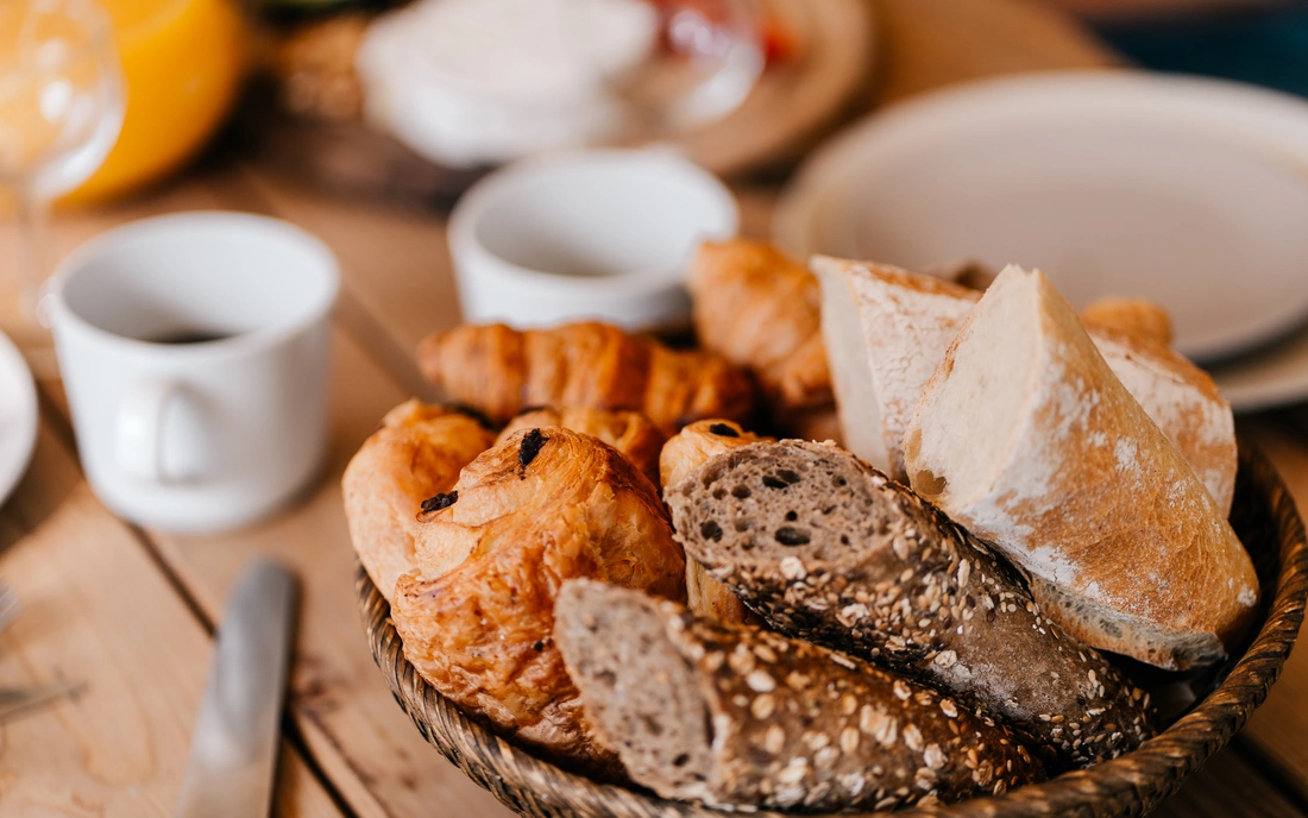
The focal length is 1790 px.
**Question:** I'd like to know the width of the white ceramic coffee cup seen at 205,388. Answer in a sentence.
**Answer:** It's about 3.3 inches across.

**Question:** Tell which is farther away: the multigrain bread slice seen at 767,715 or the white ceramic coffee cup seen at 205,388. Answer in a sentence.
**Answer:** The white ceramic coffee cup lies farther out.

**Question:** To pick up the croissant seen at 522,574, how wide is it across? Answer in a sentence.
**Answer:** That'd be about 2.7 inches.

**Question:** Let me know the depth of the seeded bread slice seen at 900,591. Tell me briefly.
**Answer:** 15.3 inches, roughly.

**Question:** Find the real distance, not the image one, between the multigrain bread slice seen at 767,715 and the seeded bread slice seen at 900,591. Tell me briefly.
**Answer:** Roughly 1.7 inches.

